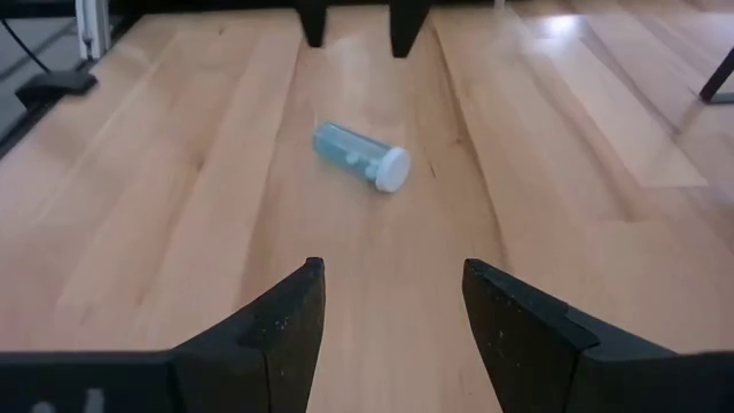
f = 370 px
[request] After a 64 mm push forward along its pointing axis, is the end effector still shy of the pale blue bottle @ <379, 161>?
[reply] yes
